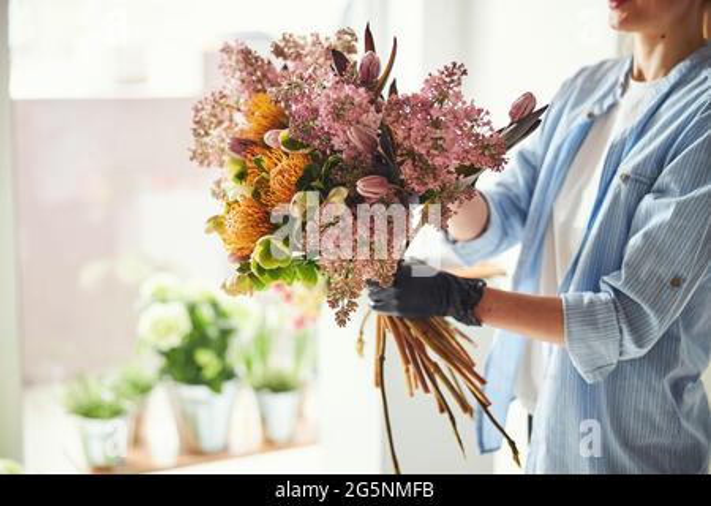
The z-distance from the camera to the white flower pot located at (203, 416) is 223 cm.
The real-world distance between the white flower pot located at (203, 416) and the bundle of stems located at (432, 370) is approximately 65 cm.
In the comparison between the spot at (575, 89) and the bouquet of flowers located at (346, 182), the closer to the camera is the bouquet of flowers located at (346, 182).
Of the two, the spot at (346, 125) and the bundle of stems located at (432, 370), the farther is the bundle of stems located at (432, 370).
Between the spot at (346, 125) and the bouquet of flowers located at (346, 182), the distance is 7 cm.
